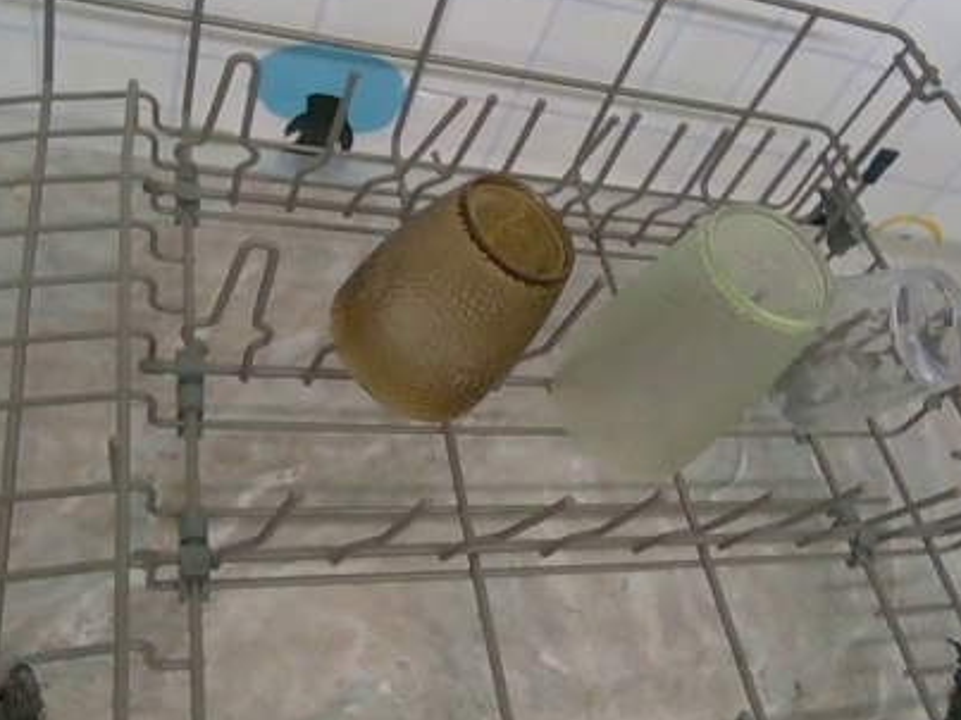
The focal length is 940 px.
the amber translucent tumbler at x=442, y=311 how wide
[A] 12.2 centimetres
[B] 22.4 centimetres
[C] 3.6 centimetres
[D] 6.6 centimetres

[D] 6.6 centimetres

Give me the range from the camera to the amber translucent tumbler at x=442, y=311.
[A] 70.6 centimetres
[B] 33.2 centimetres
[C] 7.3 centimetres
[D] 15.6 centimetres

[B] 33.2 centimetres

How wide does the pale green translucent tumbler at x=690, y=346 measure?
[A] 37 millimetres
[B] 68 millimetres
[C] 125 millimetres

[B] 68 millimetres

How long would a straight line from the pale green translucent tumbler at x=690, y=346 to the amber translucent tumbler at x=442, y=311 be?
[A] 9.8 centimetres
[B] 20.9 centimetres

[A] 9.8 centimetres

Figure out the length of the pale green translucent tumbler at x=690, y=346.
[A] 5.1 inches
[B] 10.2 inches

[A] 5.1 inches

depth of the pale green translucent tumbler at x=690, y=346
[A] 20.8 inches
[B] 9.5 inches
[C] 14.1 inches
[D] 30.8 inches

[C] 14.1 inches

